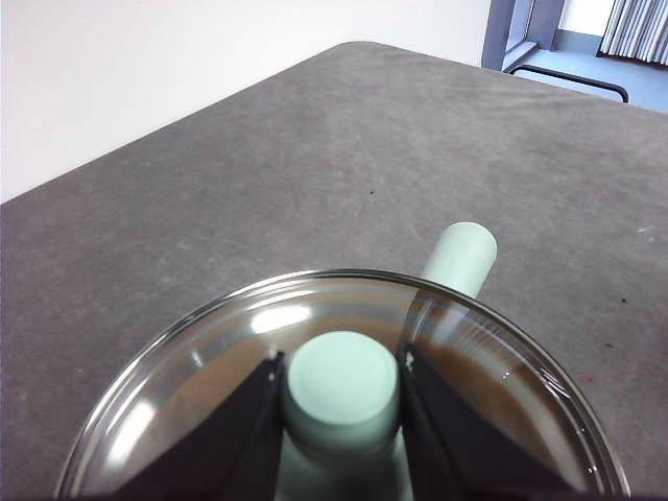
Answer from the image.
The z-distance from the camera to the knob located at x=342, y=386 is 110mm.
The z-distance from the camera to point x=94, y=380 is 325mm.
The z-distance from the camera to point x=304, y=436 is 106mm.
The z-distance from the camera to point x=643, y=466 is 282mm.
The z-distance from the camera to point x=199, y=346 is 171mm.
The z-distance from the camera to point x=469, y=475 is 71mm.
